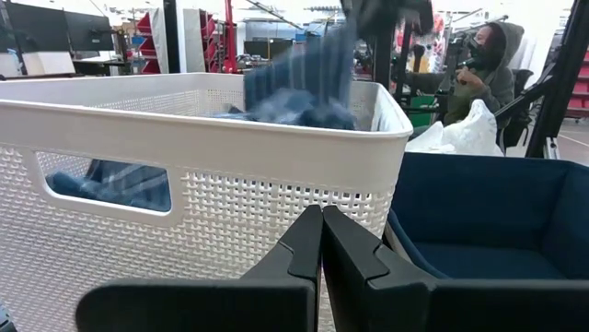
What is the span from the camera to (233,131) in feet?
0.43

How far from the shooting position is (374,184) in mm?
129

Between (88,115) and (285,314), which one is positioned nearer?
(285,314)

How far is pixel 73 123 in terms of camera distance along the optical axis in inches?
5.73

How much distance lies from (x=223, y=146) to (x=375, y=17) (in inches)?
14.71

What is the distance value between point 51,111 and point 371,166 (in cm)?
15.6

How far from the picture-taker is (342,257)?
0.07 metres

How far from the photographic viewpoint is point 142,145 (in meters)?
0.14

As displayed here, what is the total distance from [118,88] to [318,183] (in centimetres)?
26.0

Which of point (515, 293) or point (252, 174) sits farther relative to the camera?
point (252, 174)

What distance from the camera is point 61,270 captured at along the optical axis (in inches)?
7.28

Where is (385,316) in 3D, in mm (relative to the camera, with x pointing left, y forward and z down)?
(-15, 51, 25)

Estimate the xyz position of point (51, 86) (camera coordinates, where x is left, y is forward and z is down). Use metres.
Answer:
(0.200, 0.241, -0.067)

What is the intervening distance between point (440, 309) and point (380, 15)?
453 millimetres

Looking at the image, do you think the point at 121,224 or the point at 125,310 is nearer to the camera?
the point at 125,310

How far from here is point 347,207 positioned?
0.14 meters

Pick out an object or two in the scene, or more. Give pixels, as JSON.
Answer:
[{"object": "person", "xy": [483, 64]}]

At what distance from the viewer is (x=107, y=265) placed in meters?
0.18
